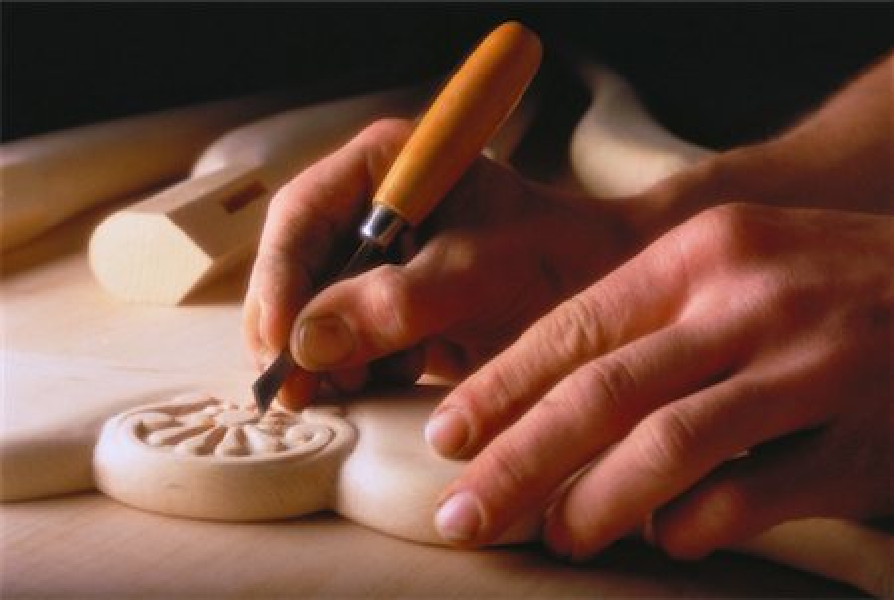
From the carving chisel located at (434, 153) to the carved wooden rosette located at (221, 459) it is 0.14 metres.
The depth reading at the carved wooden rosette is 0.71 metres.
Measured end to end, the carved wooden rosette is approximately 0.09 metres.
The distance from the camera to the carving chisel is 0.76 metres.
